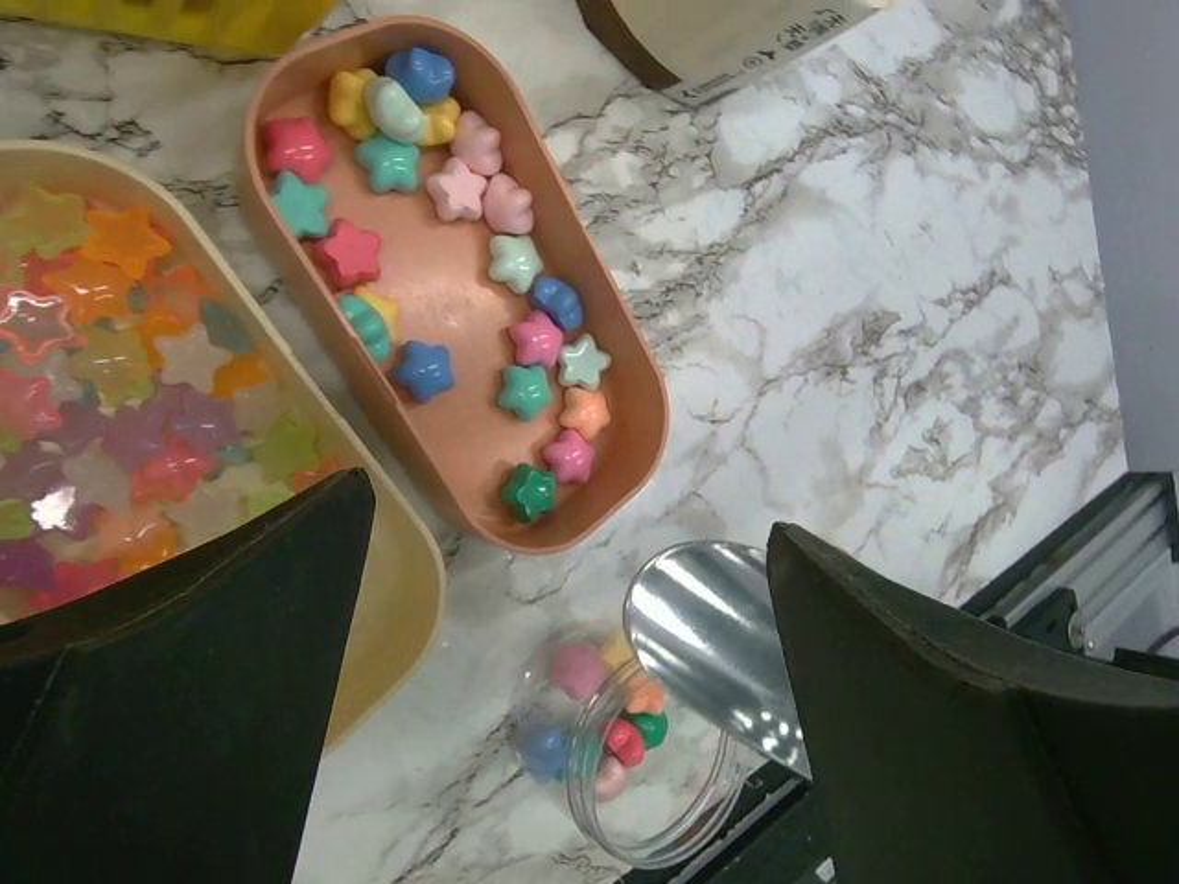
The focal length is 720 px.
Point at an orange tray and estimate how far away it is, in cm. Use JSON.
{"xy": [461, 446], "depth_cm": 28.9}
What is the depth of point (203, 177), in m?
0.243
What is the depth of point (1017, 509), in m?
0.541
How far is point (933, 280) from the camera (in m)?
0.476
